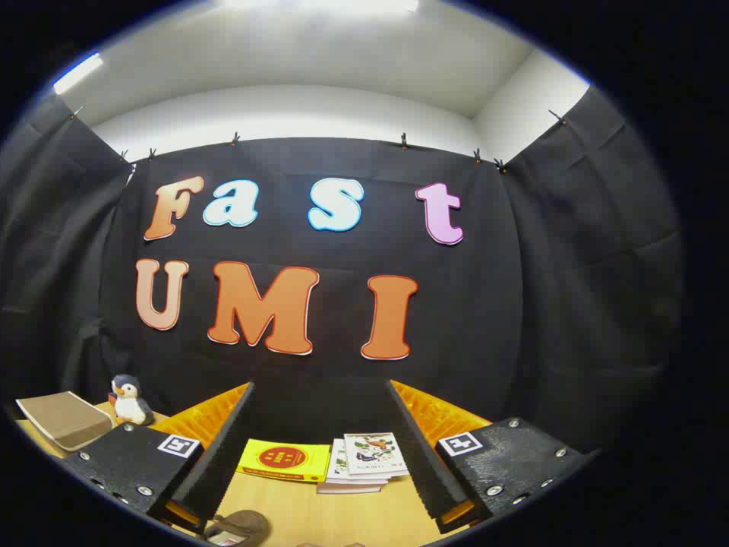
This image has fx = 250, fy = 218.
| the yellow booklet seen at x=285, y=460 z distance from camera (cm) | 41.4 |
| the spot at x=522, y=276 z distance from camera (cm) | 83.3 |
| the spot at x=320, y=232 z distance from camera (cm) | 79.8 |
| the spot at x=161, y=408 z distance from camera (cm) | 61.0 |
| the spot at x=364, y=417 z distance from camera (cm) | 67.4 |
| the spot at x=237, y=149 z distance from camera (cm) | 86.6 |
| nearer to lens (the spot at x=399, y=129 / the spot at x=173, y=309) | spot at x=173, y=309 |
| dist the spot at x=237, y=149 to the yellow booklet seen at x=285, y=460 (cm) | 130.2 |
